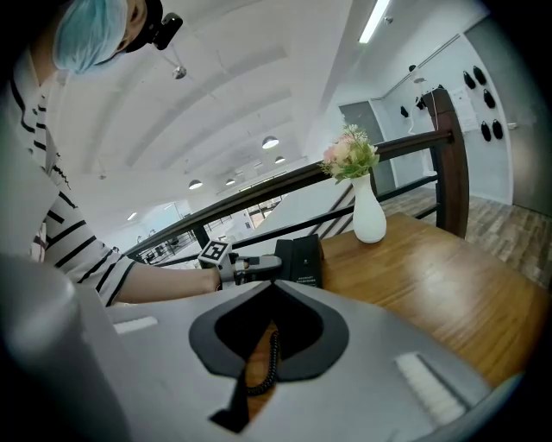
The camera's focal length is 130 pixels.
- When you look at this photo, can you tell me which of the two, the spot at pixel (185, 272) or the spot at pixel (227, 211), is positioned farther away from the camera that took it?
- the spot at pixel (227, 211)
- If you measured from the camera, would the spot at pixel (280, 111) or the spot at pixel (369, 230) be closer?
- the spot at pixel (369, 230)
- Quick one: depth of the spot at pixel (200, 177)?
- about 5370 millimeters
- depth of the spot at pixel (279, 211)
- about 2147 millimeters
